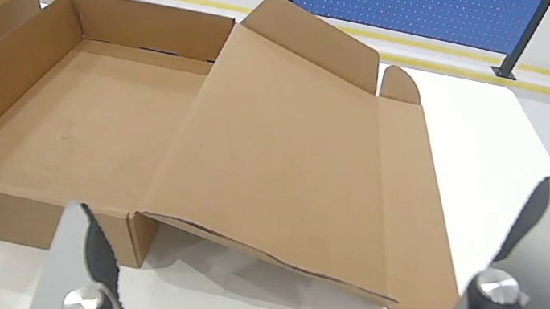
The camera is 0.282 m above the work surface.
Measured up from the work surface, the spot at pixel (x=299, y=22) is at 0.075 m.
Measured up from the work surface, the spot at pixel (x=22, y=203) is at 0.059 m.
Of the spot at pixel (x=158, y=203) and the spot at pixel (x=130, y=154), the spot at pixel (x=158, y=203) is higher.
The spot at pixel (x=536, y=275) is 0.219 m above the work surface.
